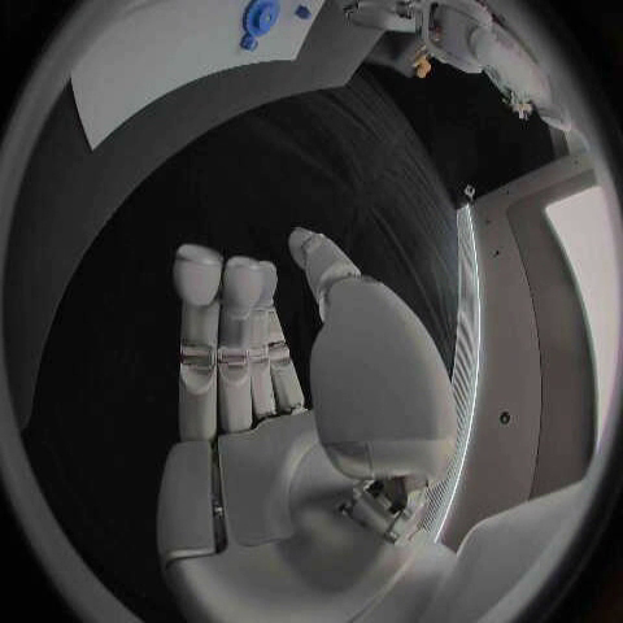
Which one is more distant from the lens: the spot at (408, 170) or the spot at (293, 131)? Reply in plain English.
Of the spot at (408, 170) and the spot at (293, 131), the one sitting further away is the spot at (408, 170).
Which one is more distant from the lens: the spot at (370, 127) or the spot at (392, 138)? Reply in plain English.
Of the spot at (370, 127) and the spot at (392, 138), the one sitting further away is the spot at (392, 138).
Which one is more distant from the lens: the spot at (408, 226) or the spot at (340, 169)? Reply in plain English.
Of the spot at (408, 226) and the spot at (340, 169), the one sitting further away is the spot at (408, 226).
What depth does the camera see the spot at (371, 251) at (cm)? A rough figure will do. Reply in plain English.
The depth at the spot at (371, 251) is 87cm.
distance the spot at (370, 127) and the spot at (392, 138)
Give it in cm. A rough figure will do. Reply in plain English.
The spot at (392, 138) lies at a distance from the spot at (370, 127) of about 40cm.
How far apart are the spot at (408, 226) and the spot at (408, 170) in real space, point to point (cm)? A rough figure will do. Reply in plain English.
The distance from the spot at (408, 226) to the spot at (408, 170) is 64cm.
